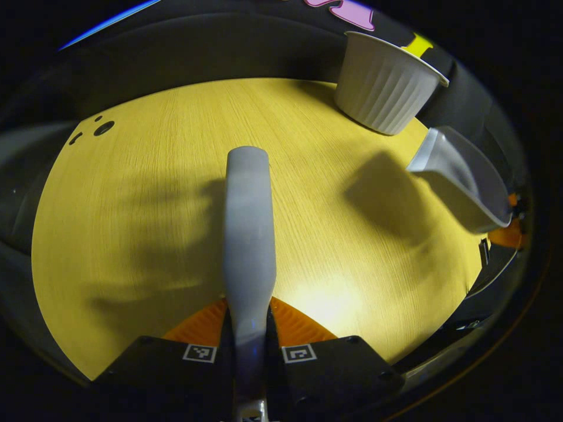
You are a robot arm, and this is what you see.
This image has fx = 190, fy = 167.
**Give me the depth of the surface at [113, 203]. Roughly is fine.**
0.16 m

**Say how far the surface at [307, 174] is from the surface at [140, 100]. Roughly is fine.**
0.39 m

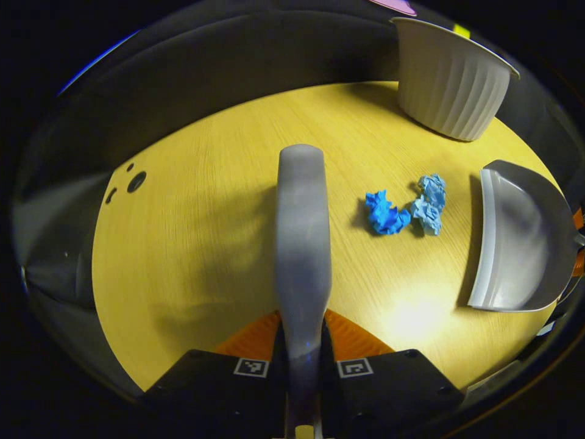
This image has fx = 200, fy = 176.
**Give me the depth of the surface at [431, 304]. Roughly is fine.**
0.13 m

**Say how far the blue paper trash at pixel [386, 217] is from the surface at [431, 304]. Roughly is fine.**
0.11 m

